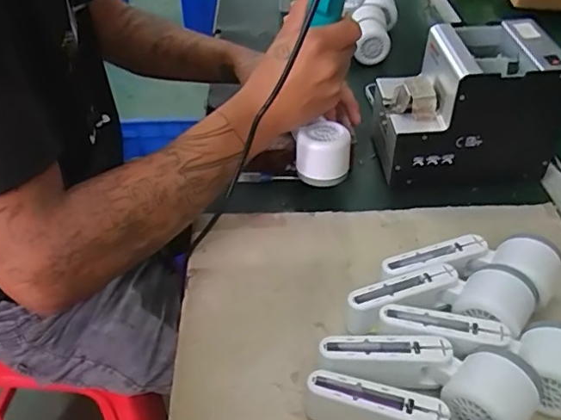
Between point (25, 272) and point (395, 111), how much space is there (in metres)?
0.419

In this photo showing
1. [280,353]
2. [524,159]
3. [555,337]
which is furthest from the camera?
[524,159]

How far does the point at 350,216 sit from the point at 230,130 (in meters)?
0.172

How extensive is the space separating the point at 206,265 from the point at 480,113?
325mm

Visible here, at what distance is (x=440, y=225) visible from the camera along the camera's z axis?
59.1 cm

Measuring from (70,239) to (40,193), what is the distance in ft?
0.142

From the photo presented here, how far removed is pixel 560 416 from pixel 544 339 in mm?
59

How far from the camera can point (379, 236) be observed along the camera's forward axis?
584mm

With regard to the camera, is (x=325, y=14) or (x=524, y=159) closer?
(x=325, y=14)

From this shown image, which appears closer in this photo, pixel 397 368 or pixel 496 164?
pixel 397 368

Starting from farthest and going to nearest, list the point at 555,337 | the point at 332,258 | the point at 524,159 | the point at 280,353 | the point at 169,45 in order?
the point at 169,45 → the point at 524,159 → the point at 332,258 → the point at 280,353 → the point at 555,337

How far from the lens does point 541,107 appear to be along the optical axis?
57.2cm

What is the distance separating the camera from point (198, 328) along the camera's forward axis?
49.7 cm

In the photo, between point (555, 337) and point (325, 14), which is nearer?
point (555, 337)

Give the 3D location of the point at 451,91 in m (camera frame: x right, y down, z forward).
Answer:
(0.182, -0.126, 0.588)

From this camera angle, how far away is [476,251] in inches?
20.17

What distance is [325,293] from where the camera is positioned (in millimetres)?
518

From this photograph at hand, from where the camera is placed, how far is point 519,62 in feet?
1.960

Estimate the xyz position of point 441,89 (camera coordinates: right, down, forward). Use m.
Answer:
(0.178, -0.132, 0.607)

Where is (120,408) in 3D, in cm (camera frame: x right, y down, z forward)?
(-27.9, 34.7, 93.7)

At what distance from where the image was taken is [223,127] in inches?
20.48

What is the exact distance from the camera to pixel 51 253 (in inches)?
17.10

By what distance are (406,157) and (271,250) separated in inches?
7.16
